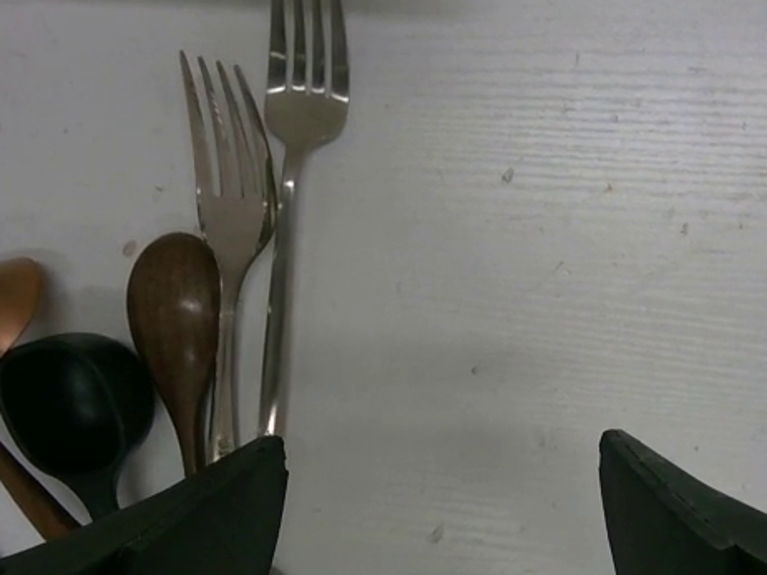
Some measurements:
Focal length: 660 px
From the tips of the fingers, how far forward along the approach axis is the silver fork at (307, 82)?
[A] 11.8 centimeters
[B] 7.4 centimeters
[C] 2.9 centimeters
[D] 4.7 centimeters
Answer: [A]
How far left/right must the TCP travel to sit in line with the silver fork at (307, 82)?
[A] right by 4.3 centimeters
[B] left by 4.3 centimeters
Answer: [B]
Would moving the gripper 6.7 centimeters in its pointing direction leave it still before the shiny black spoon at (75, 398)?
[A] Yes
[B] No
Answer: [B]
